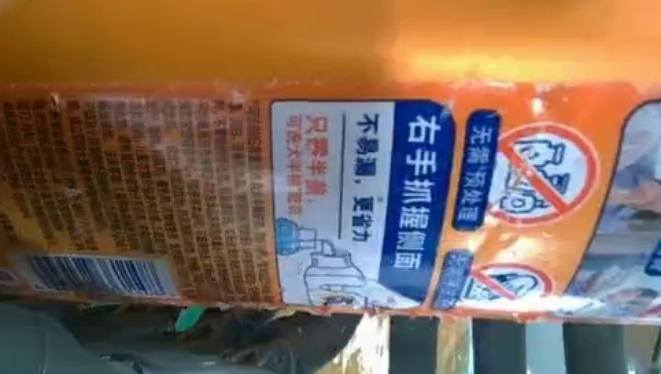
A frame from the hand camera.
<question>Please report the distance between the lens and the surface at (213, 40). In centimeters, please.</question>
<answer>8.1cm</answer>
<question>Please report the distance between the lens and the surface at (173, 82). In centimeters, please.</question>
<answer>8.2cm</answer>
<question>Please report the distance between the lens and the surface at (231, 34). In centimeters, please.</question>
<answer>8.2cm</answer>
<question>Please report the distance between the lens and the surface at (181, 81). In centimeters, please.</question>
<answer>8.2cm</answer>
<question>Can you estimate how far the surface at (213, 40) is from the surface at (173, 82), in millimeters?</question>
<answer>8mm</answer>
